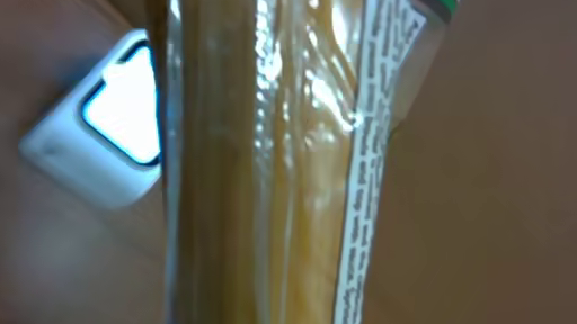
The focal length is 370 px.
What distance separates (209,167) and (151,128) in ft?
0.780

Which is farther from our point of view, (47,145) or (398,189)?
(398,189)

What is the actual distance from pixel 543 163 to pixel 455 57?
131mm

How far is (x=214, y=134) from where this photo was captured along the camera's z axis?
0.060m

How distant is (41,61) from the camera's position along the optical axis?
0.293 m

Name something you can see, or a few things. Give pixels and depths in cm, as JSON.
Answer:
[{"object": "spaghetti packet", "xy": [260, 174], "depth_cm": 6.1}, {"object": "scanner", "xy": [103, 124], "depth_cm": 25.8}]

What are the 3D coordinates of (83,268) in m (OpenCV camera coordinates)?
(-0.170, 0.088, 0.289)

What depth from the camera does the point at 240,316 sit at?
2.38 inches

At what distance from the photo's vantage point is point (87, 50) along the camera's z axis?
32.1 cm

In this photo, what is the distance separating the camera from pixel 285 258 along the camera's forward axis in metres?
0.062

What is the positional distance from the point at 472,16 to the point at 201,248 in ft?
0.905

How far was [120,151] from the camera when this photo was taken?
0.271m

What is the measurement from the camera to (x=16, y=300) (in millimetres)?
254

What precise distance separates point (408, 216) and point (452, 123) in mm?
152

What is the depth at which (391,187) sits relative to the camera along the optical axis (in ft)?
1.385

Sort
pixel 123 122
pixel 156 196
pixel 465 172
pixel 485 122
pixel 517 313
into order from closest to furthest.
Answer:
pixel 123 122 < pixel 485 122 < pixel 156 196 < pixel 465 172 < pixel 517 313

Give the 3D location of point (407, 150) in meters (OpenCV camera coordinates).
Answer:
(0.119, -0.012, 0.375)

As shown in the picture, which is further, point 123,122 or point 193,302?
point 123,122
